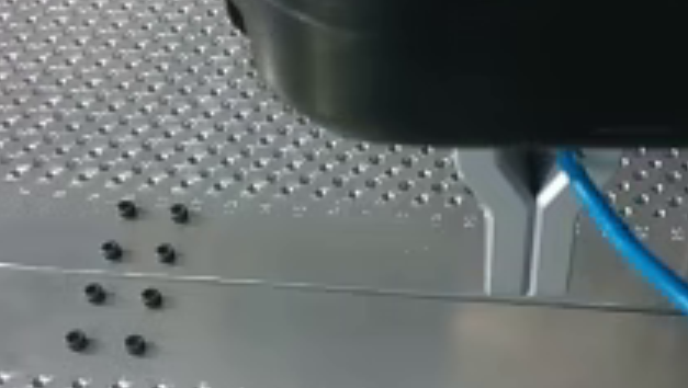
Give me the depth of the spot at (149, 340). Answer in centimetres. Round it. 53
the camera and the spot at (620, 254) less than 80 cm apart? Yes.
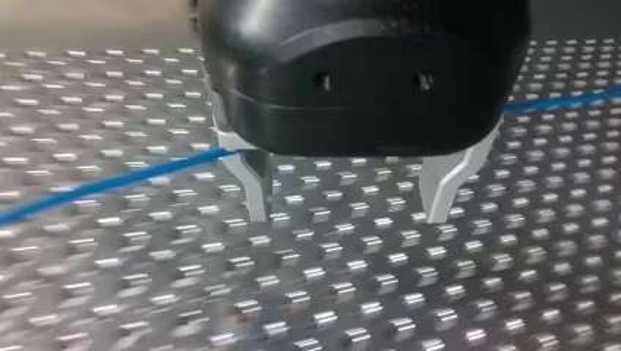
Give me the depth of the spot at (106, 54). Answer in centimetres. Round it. 26
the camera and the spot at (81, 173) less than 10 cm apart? No.
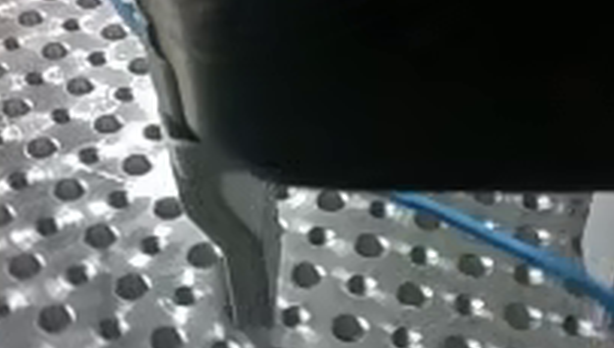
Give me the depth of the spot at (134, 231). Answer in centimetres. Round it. 25
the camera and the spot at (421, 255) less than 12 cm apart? No.
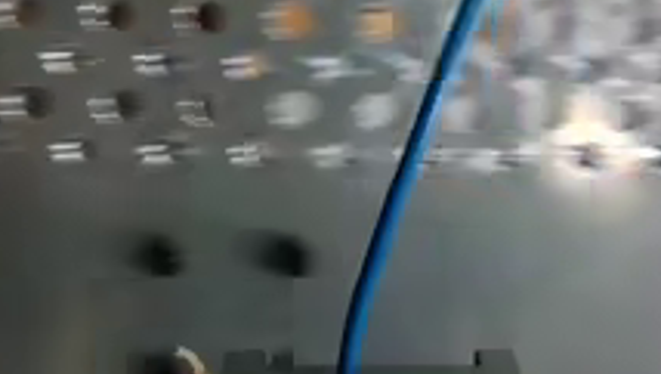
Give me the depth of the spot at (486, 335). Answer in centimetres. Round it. 23
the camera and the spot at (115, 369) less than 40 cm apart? Yes.
